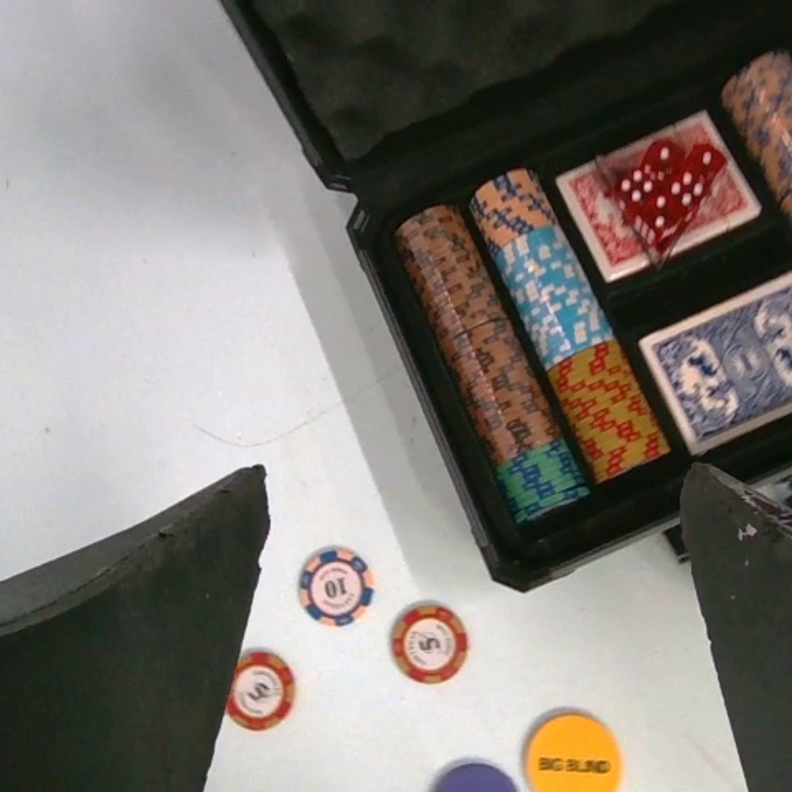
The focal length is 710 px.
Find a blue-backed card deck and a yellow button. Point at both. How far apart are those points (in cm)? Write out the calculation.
Blue-backed card deck: at (748, 362), depth ≈ 35.8 cm
Yellow button: at (573, 749), depth ≈ 35.8 cm
Difference across the image ≈ 21.5 cm
Depth difference = 35.8 - 35.8 = 0.0 cm
Straight-line distance = √(difference across the image² + depth difference²) = √(21.5² + 0.0²) = 21.5 cm
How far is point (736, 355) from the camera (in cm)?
36.0
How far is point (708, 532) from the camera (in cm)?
13.2
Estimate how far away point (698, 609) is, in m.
0.37
